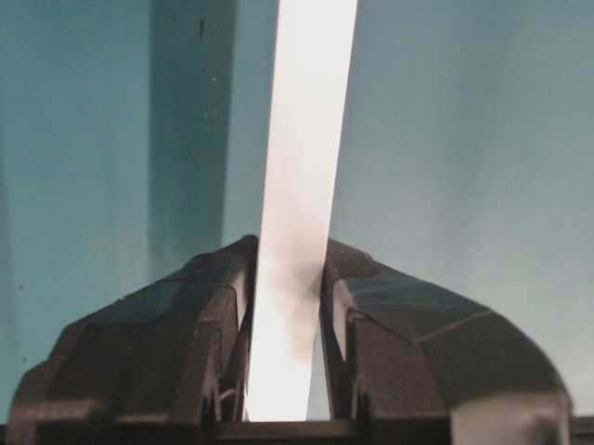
Prompt: Is the surface at (276, 356) or is the surface at (459, 234) the farther one from the camera?
Response: The surface at (459, 234).

Prompt: Report the depth value at the surface at (376, 220).
Response: 25.3 cm.

Prompt: Where along the depth axis is the surface at (48, 233), counting from the camera?
Response: 25.0 cm.

Prompt: Can you estimate how far the surface at (471, 72) is from the surface at (459, 234)?
Response: 6.7 cm.

Prompt: Ranking the surface at (471, 72) and the surface at (294, 49) by distance from the camera, which comes out farther?
Response: The surface at (471, 72).

Prompt: How far into the scene is the surface at (438, 19), counting from the camera?
Response: 22.8 cm.

Prompt: Please determine how far apart the surface at (294, 49) and the surface at (276, 356) are.
Response: 6.9 cm.

